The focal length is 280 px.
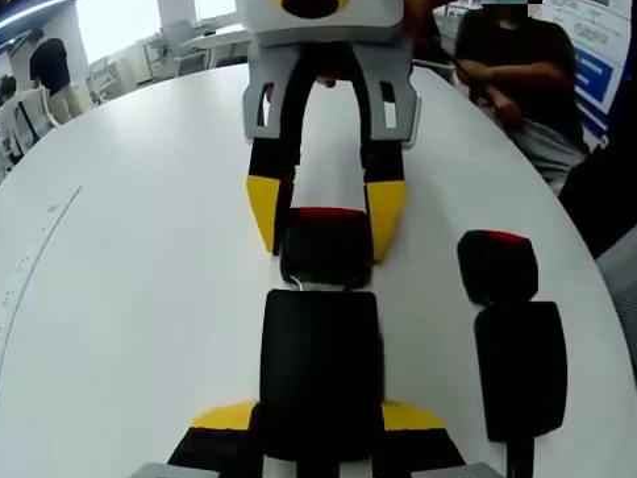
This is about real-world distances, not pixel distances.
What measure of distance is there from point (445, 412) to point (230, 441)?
0.10 m

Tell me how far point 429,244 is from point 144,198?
0.800 feet

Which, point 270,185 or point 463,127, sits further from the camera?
point 463,127

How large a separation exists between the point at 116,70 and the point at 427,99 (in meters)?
4.65

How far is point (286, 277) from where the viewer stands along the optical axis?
0.503 ft

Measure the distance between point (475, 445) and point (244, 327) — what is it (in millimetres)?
143

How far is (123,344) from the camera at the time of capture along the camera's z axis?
13.2cm

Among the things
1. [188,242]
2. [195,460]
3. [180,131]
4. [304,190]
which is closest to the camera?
[195,460]

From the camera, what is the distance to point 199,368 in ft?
0.42

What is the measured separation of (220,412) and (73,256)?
213 mm

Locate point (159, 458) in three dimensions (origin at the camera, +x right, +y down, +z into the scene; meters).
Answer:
(-0.081, 0.109, 0.091)

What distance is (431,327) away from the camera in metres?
0.14

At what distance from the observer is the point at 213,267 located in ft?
0.56

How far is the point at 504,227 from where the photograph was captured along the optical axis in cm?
19.6

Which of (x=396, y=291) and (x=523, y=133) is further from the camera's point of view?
(x=523, y=133)

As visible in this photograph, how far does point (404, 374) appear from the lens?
0.12 m

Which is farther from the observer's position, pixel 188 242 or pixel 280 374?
pixel 188 242

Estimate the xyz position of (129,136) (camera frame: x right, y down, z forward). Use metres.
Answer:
(-0.274, -0.160, 0.323)

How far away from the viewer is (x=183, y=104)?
1.235 feet

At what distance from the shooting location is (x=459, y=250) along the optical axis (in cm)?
16.8

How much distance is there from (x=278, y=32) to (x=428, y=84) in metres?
0.43

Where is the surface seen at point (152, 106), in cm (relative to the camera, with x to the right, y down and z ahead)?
(-29.9, -25.3, 40.3)

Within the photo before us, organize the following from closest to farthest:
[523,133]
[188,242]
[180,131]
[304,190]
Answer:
[188,242] < [304,190] < [180,131] < [523,133]
